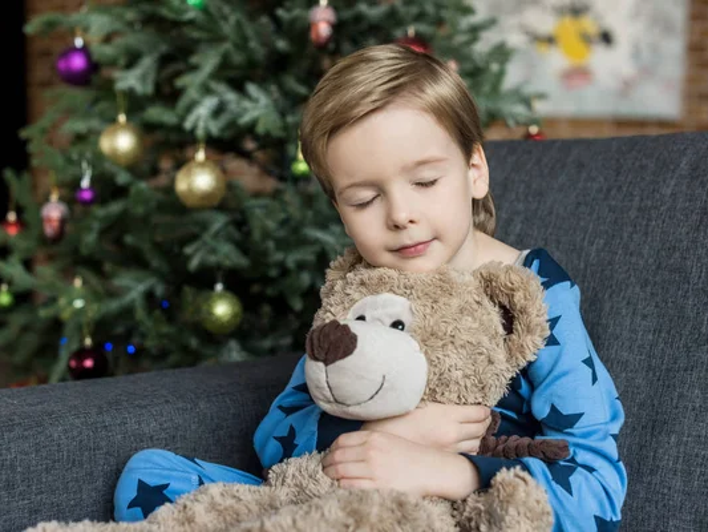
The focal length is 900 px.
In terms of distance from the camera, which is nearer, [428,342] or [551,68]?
[428,342]

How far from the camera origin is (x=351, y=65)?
3.66 ft

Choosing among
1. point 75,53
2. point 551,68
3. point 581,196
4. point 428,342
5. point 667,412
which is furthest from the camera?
point 551,68

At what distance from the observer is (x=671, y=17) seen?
500cm

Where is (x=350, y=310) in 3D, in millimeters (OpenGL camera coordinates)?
(-5, -51, -1039)

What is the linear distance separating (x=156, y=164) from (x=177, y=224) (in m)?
0.31

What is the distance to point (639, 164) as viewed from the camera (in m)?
1.39

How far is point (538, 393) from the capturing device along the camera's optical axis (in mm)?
1071

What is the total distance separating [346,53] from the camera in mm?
2342

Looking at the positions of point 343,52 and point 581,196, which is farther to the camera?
point 343,52

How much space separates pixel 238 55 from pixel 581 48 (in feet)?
9.87

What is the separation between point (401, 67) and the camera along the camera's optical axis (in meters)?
1.09

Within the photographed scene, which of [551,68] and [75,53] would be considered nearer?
[75,53]

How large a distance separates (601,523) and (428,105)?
20.8 inches

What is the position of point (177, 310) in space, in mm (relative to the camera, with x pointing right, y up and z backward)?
(-481, -121, -2440)

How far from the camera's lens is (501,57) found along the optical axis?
2.54 metres

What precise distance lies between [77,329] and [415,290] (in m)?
1.63

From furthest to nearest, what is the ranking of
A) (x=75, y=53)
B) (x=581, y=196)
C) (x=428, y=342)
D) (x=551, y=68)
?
(x=551, y=68)
(x=75, y=53)
(x=581, y=196)
(x=428, y=342)

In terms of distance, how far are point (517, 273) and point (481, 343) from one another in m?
0.10

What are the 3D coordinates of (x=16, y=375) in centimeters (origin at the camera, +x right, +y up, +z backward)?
(-108, -35, -287)

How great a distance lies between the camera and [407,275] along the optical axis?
3.41 feet

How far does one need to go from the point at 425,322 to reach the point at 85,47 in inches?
68.2

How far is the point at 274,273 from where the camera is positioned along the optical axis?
7.28 ft
